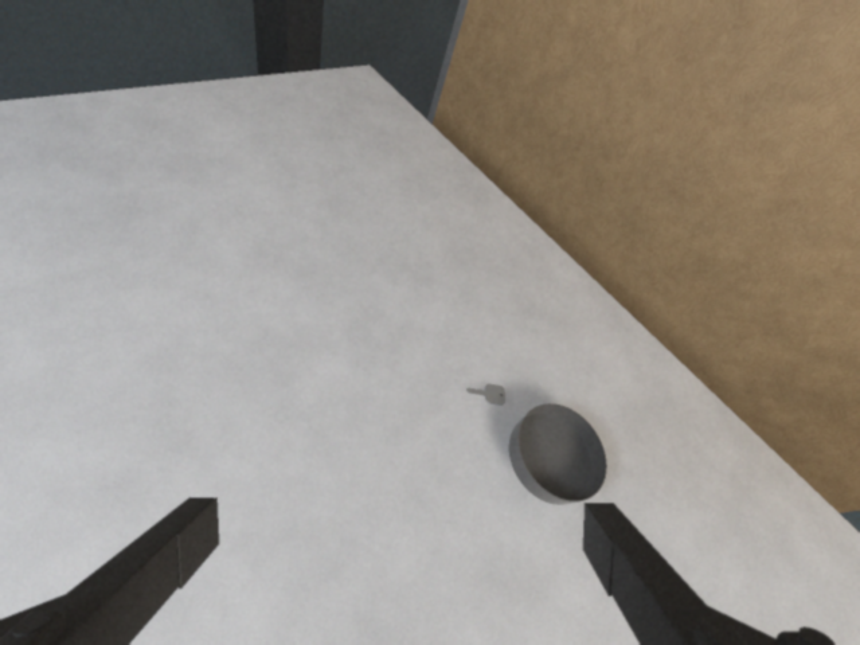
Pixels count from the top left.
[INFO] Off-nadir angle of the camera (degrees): 37
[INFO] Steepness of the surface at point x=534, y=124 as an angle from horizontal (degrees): 90
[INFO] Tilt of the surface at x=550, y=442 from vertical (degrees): 90
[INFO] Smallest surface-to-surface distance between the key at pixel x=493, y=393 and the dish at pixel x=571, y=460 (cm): 2.4
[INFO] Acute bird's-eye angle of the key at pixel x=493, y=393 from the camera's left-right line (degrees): 3
